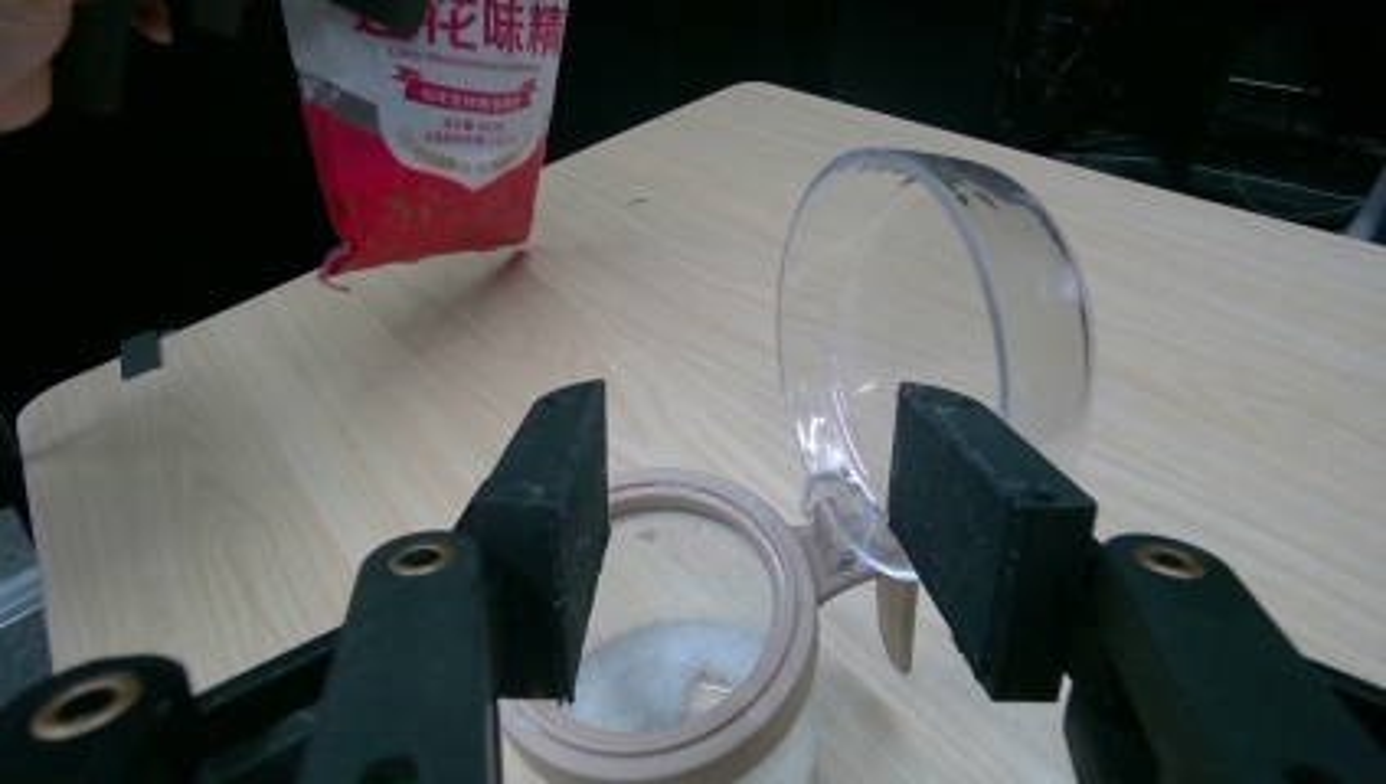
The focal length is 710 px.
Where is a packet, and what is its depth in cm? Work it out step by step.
Pixel: (426, 102)
Opposite edges: (308, 140), (544, 140)
Span in the image = 544 - 308 = 236 px
True span ≈ 11.7 cm
Distance = focal length · true span / span in the image = 710 · 11.7 / 236 = 35.2 cm
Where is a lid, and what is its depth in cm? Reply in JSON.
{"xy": [929, 282], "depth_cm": 14.8}
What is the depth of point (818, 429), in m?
0.17
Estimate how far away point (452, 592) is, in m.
0.06
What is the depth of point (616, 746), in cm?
14.0
